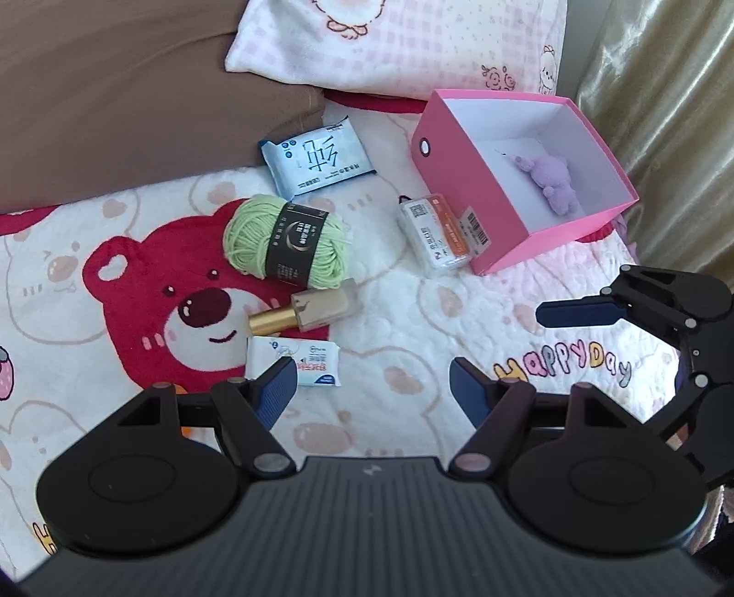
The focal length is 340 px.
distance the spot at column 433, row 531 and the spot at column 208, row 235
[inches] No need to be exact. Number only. 14
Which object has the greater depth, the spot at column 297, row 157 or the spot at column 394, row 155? spot at column 394, row 155
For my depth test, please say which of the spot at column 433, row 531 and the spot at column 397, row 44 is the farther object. spot at column 397, row 44
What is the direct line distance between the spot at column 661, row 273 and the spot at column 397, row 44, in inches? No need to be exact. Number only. 15
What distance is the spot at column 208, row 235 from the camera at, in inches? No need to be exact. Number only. 13
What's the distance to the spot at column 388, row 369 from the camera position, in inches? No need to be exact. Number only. 13
